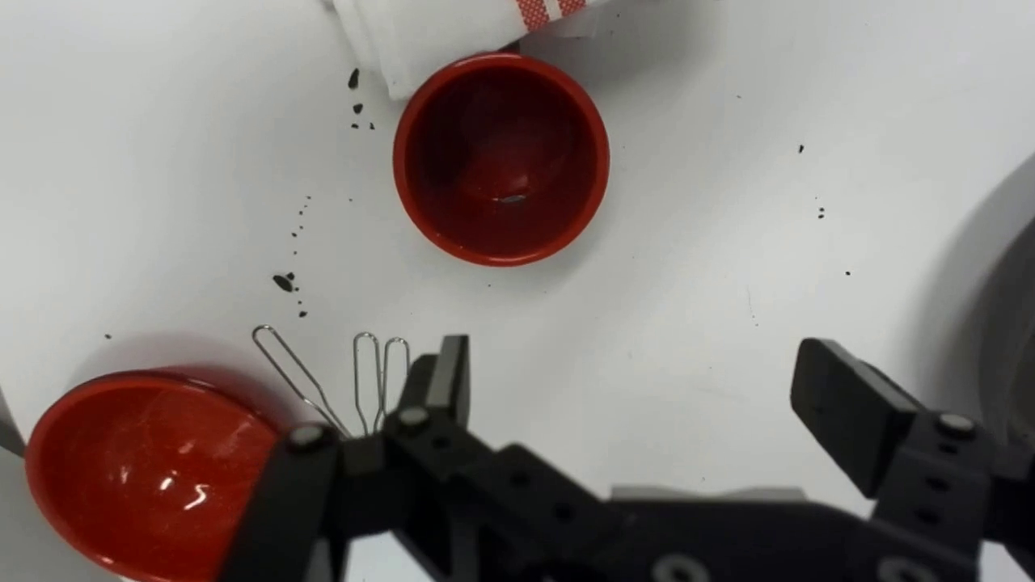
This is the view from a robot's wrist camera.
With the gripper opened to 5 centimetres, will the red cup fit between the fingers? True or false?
False.
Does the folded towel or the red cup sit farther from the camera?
The red cup.
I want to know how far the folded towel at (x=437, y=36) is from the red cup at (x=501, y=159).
8.9 centimetres.
